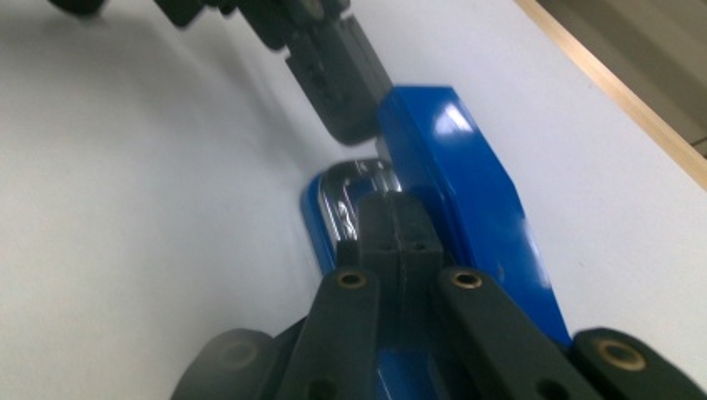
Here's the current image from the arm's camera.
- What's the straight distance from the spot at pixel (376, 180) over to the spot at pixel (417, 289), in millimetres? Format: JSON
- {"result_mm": 67}
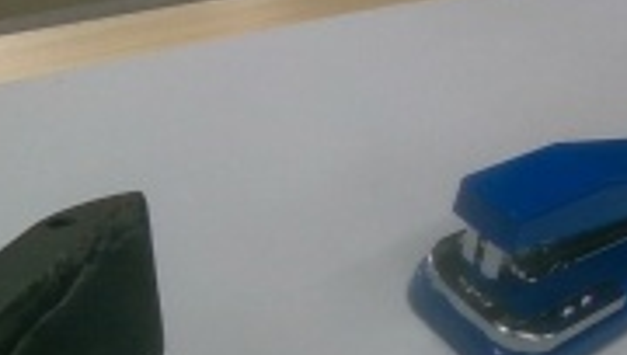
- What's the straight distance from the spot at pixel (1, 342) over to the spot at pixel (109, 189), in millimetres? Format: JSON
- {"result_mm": 234}
